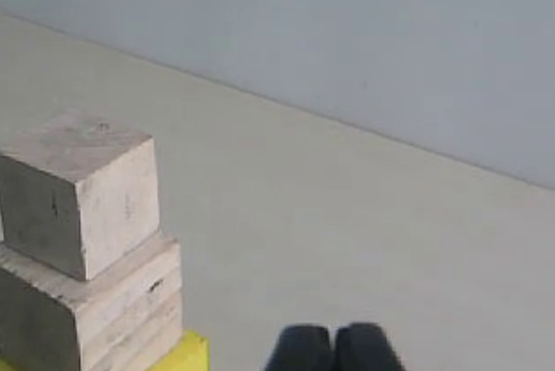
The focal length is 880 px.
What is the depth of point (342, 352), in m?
0.11
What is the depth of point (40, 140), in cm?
30.1
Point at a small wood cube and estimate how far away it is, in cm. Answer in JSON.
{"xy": [76, 180], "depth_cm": 28.2}
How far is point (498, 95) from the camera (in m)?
0.70
